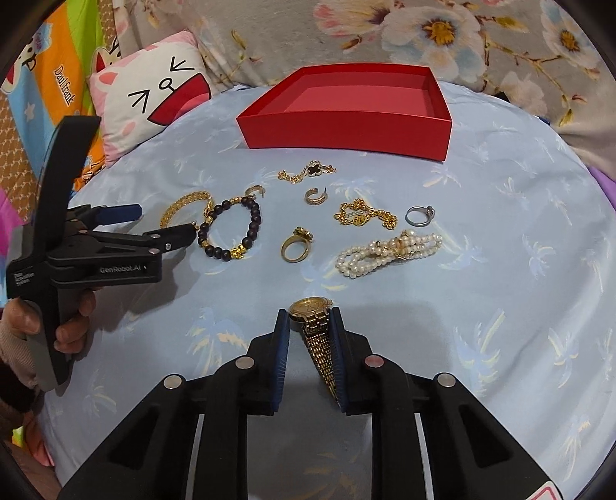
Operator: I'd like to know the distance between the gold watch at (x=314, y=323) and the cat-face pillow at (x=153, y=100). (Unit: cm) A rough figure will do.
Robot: 65 centimetres or so.
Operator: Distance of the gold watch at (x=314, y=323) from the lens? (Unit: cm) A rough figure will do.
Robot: Close to 12 centimetres.
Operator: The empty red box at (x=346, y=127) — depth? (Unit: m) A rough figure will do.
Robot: Looks like 0.22 metres.
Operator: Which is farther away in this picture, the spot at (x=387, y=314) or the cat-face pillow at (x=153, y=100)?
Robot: The farther one is the cat-face pillow at (x=153, y=100).
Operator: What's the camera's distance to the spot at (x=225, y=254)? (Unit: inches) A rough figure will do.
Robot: Its depth is about 7 inches.
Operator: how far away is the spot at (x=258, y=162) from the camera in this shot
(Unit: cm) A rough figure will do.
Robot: Roughly 25 centimetres from the viewpoint.
